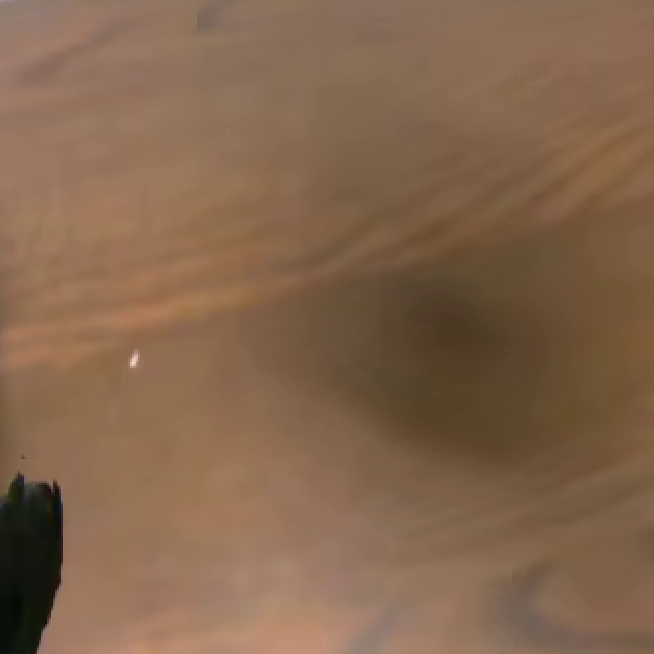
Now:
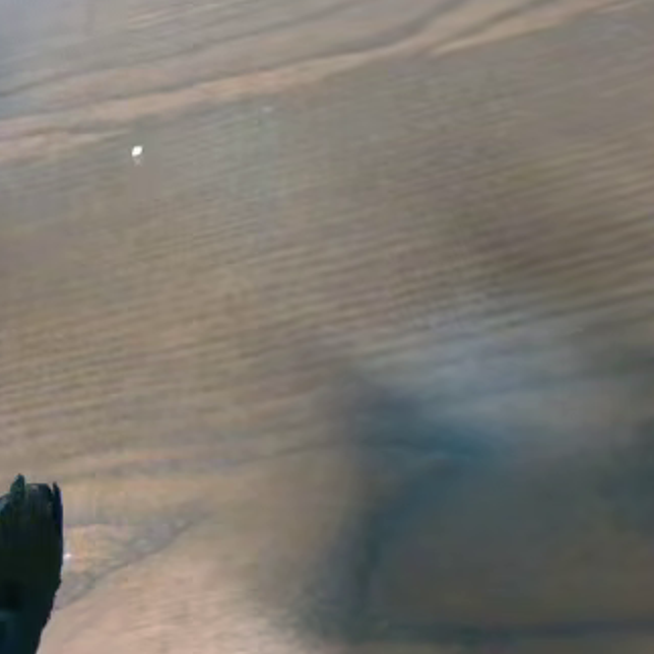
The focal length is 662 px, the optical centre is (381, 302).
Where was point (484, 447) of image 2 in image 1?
[409, 599]
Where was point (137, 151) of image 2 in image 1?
[133, 361]
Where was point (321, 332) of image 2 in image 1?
[295, 518]
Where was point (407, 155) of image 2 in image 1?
[342, 369]
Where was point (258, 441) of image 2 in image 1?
[260, 604]
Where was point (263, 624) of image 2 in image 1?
out of view
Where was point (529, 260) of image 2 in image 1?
[431, 457]
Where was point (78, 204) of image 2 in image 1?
[92, 411]
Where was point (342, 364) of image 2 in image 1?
[311, 543]
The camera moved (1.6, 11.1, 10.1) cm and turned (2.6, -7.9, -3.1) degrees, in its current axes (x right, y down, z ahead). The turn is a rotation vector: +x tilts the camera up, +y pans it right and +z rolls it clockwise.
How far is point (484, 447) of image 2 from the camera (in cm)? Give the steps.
Same point in image 1: (409, 599)
Lens distortion: small
Without the rotation = (409, 599) rotated by (-2.6, 7.9, 3.1) degrees = (486, 644)
Parallax in y = 644 - 447 = 197 px
Pixels from centre = 644 - 302 = 342 px
Depth = (focal length * move down - pixels from centre * move ahead) / parallax = (662 * 11.1 - 342 * 10.1) / 197 = (7348.2 - 3454.2) / 197 = 3894 / 197 = 19.8 cm
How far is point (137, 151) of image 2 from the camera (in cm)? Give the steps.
Same point in image 1: (133, 361)
Lens distortion: small
Without the rotation = (133, 361) rotated by (-2.6, 7.9, 3.1) degrees = (228, 378)
Parallax in y = 378 - 151 = 227 px
Pixels from centre = 378 - 302 = 76 px
Depth = (focal length * move down - pixels from centre * move ahead) / parallax = (662 * 11.1 - 76 * 10.1) / 227 = (7348.2 - 767.6) / 227 = 6580.6 / 227 = 29.0 cm
